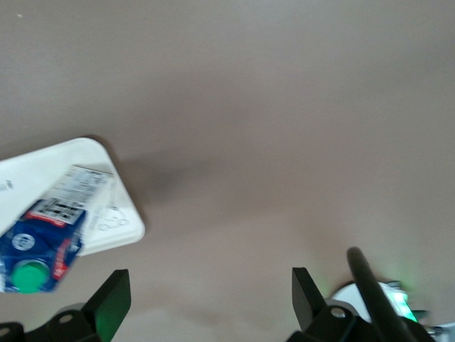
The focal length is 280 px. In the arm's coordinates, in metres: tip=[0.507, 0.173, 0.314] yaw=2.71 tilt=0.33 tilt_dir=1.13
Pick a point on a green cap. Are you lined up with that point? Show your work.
Green cap: at (29, 276)
Going straight down, the gripper lands at: (220, 124)
Offset right in the picture: about -0.213 m
Offset up in the picture: about -0.109 m
Picture right, in the arm's axes = (cos(yaw), sin(yaw)) = (cos(2.71), sin(2.71)) = (-0.908, 0.418)
Picture up, in the arm's axes = (-sin(yaw), cos(yaw)) = (-0.418, -0.908)
Move = offset right * picture right + offset up * picture up = -0.213 * (-0.908, 0.418) + (-0.109) * (-0.418, -0.908) = (0.239, 0.010) m
New position = tip + move = (0.507, 0.173) + (0.239, 0.010) = (0.746, 0.183) m
Length of the move = sqrt(0.239^2 + 0.010^2) = 0.239 m
Lined up (within 0.02 m)? 0.239 >= 0.02, so no
